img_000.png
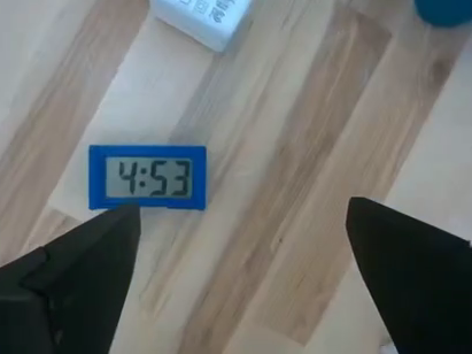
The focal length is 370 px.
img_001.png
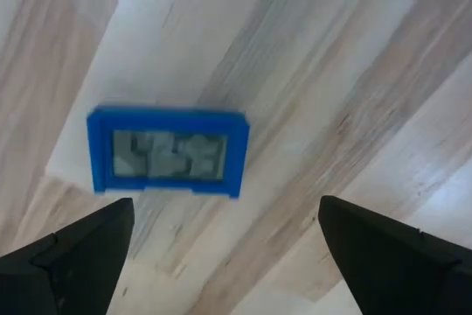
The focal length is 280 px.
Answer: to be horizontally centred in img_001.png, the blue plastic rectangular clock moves right.
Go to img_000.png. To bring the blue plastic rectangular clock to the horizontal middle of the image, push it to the right.
